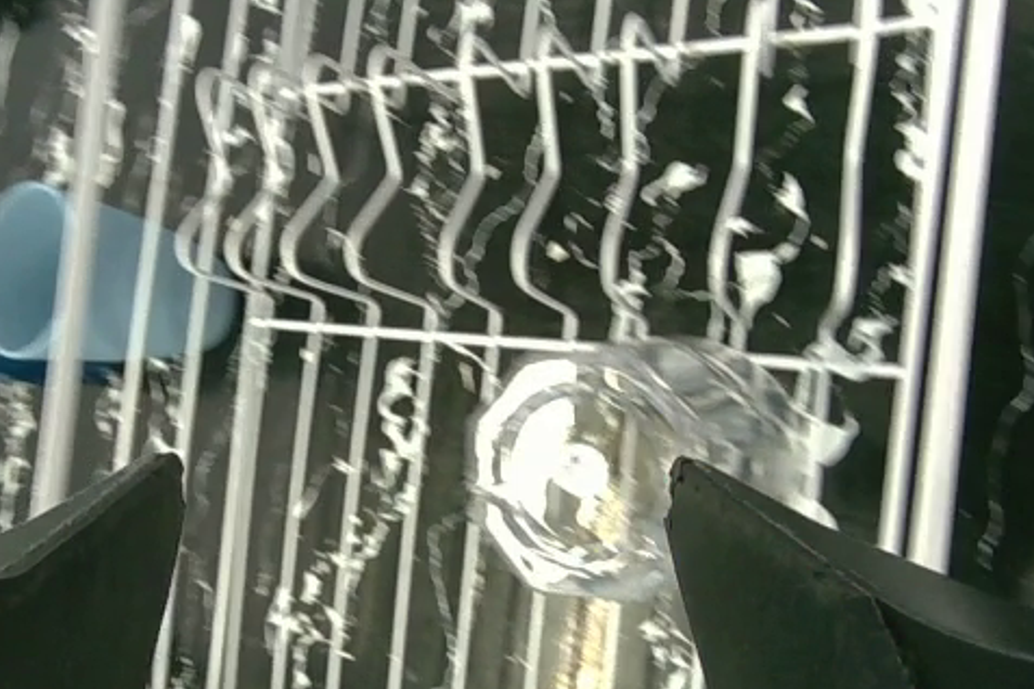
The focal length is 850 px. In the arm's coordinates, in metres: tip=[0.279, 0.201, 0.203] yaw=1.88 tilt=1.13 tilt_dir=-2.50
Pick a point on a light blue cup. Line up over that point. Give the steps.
Light blue cup: at (14, 269)
Spot straight below the gripper: (599, 486)
Offset right in the image: about -0.297 m
Offset up in the image: about 0.109 m
Image right, in the arm's axes = (cos(yaw), sin(yaw)) = (cos(1.88), sin(1.88)) = (-0.304, 0.953)
Image up, in the arm's axes = (-sin(yaw), cos(yaw)) = (-0.953, -0.304)
Move = offset right * image right + offset up * image up = -0.297 * (-0.304, 0.953) + 0.109 * (-0.953, -0.304) = (-0.014, -0.316) m
Goal = tip + move = (0.279, 0.201) + (-0.014, -0.316) = (0.265, -0.115) m
Length of the move = sqrt((-0.014)^2 + (-0.316)^2) = 0.316 m
Already lined up (within 0.02 m)? 0.316 >= 0.02, so no
